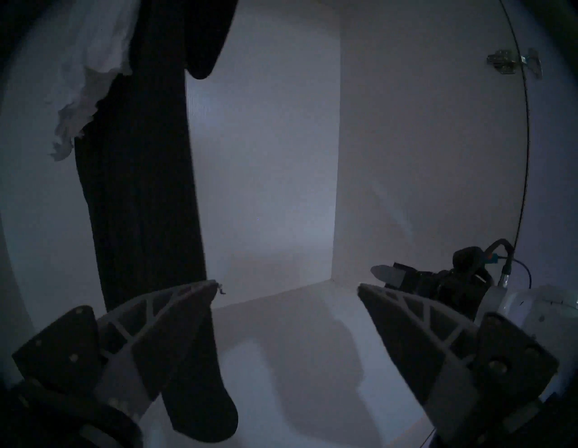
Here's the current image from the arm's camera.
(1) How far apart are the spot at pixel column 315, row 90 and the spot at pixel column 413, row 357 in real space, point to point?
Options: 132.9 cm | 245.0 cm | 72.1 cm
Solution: 72.1 cm
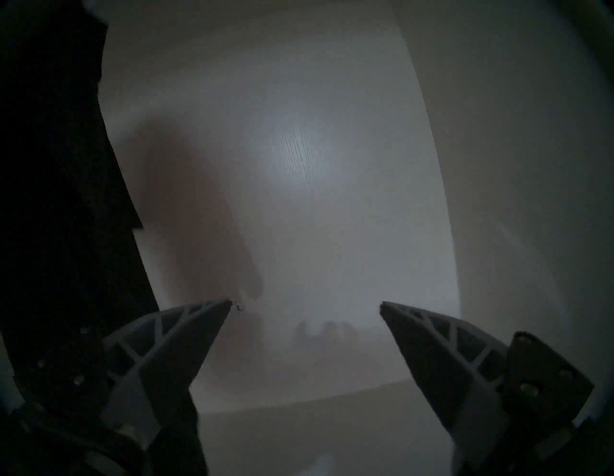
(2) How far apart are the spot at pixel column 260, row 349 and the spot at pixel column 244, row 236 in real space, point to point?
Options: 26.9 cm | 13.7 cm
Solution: 26.9 cm
